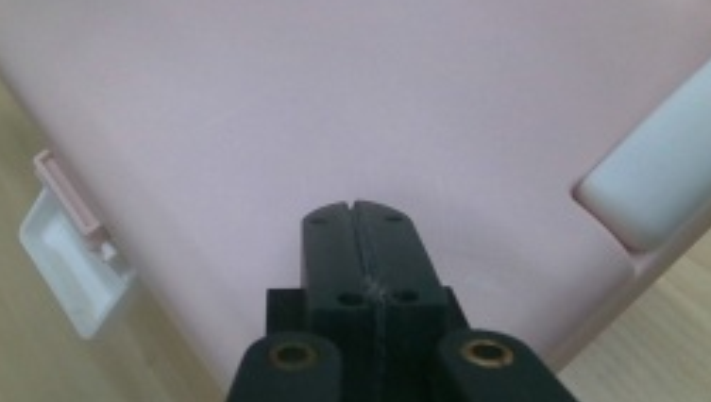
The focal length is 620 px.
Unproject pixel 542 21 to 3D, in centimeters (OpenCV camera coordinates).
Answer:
(3.9, -3.8, 13.6)

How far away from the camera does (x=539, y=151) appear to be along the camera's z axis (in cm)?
11.3

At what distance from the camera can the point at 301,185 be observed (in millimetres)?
114

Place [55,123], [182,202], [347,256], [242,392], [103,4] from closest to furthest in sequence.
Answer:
[242,392] → [347,256] → [182,202] → [55,123] → [103,4]

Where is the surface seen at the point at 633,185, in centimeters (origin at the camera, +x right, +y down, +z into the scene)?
(4.3, -0.2, 10.0)

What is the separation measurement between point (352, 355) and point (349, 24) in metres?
0.09

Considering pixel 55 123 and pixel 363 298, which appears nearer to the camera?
pixel 363 298

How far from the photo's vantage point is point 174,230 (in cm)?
10.9

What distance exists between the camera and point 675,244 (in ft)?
0.35

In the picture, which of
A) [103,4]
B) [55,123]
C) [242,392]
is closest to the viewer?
[242,392]

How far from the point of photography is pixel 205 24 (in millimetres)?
150

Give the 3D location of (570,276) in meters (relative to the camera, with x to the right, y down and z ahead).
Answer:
(0.034, 0.012, 0.101)

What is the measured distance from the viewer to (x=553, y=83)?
0.12m

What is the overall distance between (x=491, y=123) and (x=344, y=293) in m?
0.06

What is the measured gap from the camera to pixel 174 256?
106 mm

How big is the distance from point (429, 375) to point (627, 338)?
212 millimetres

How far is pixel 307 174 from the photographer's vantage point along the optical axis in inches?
4.56

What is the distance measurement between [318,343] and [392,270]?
1.8 cm

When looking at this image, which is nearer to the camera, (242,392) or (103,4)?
(242,392)

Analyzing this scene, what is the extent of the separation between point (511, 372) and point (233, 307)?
1.87 inches

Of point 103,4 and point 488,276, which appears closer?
point 488,276

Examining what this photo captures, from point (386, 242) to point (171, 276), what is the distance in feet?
0.13

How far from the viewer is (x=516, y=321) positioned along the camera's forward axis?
3.82 inches
